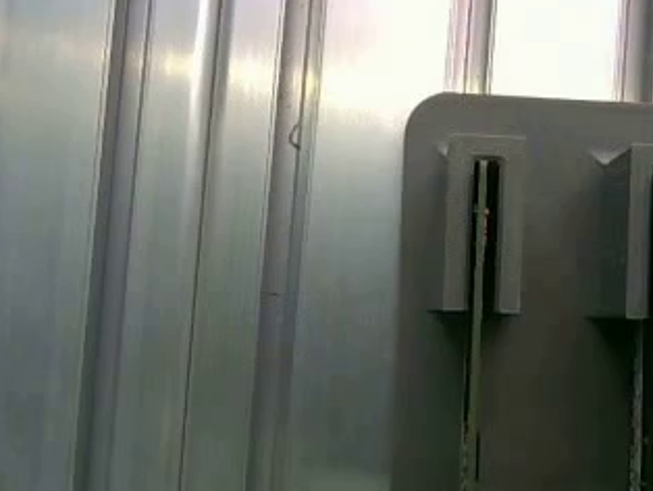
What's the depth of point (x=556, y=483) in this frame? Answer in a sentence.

It's roughly 17.5 cm from the lens.

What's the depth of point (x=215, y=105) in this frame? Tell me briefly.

Close to 19.6 cm.

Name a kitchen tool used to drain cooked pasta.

A colander

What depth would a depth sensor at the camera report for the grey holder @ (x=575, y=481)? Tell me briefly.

Depth: 17.4 cm.

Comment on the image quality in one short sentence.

The image is soft and slightly blurry, with a bright glare near the top.

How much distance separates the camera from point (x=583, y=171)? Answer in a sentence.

It's about 18.1 cm away.

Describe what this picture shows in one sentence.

A dark grey plate with raised slotted holders, with thin flat pieces in the slots, sits in front of a ridged, shiny metallic surface.

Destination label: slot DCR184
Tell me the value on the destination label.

DCR184

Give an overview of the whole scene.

A silvery metallic surface with long grooves and ridges fills the left side and continues behind the top right. On the right is a dark grey plate with a rounded corner and raised slotted blocks, one of them cut off by the edge of the photo. A thin, flat piece stands in the fully visible slot.

